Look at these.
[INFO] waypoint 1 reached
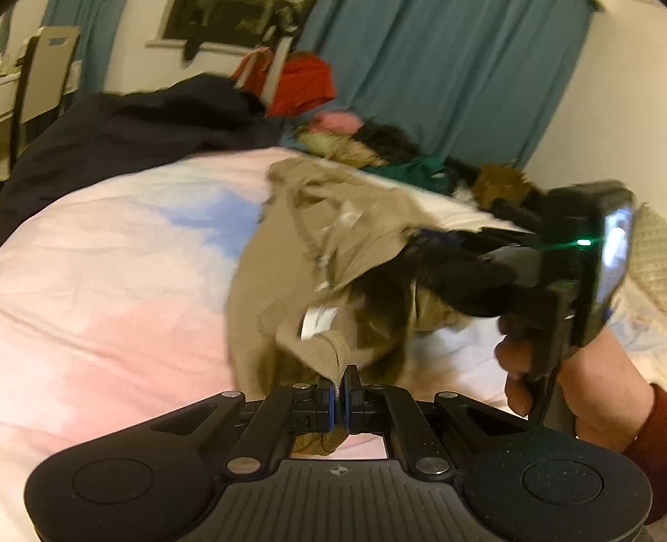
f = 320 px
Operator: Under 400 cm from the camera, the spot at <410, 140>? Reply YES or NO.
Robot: YES
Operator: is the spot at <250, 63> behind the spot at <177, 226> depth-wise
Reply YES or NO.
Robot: YES
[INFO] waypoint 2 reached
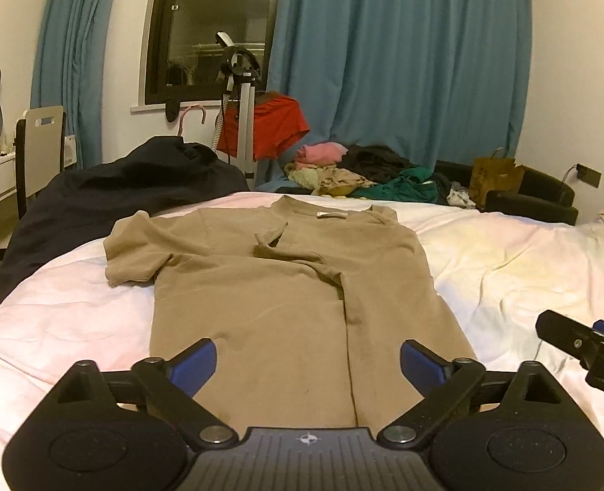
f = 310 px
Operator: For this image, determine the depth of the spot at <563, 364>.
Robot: ~25.6 cm
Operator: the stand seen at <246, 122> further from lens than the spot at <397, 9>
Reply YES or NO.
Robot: NO
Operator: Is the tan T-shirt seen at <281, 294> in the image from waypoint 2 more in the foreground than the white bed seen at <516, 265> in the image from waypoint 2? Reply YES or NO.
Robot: YES
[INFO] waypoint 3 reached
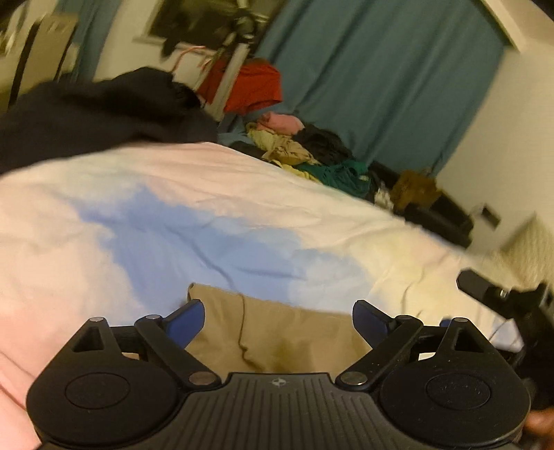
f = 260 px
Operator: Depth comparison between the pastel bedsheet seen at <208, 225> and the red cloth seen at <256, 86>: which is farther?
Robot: the red cloth
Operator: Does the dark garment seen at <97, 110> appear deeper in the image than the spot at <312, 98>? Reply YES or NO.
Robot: NO
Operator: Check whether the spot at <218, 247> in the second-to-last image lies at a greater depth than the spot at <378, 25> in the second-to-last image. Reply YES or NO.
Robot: NO
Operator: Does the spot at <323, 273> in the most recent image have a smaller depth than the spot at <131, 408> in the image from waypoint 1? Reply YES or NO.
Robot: NO
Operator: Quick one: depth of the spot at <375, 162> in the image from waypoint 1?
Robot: ~127.5 cm
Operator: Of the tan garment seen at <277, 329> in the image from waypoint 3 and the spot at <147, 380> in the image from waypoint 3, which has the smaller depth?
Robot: the spot at <147, 380> in the image from waypoint 3
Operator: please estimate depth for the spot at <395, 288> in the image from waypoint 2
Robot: ~36.8 cm
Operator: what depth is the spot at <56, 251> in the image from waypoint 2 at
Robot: ~38.3 cm
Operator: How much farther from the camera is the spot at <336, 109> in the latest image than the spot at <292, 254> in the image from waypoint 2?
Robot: 97.8 cm
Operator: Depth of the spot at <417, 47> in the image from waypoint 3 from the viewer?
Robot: ~112.5 cm
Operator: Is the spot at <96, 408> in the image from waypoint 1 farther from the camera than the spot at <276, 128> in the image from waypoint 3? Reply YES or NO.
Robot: NO
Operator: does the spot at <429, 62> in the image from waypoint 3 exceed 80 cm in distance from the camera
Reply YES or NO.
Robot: YES
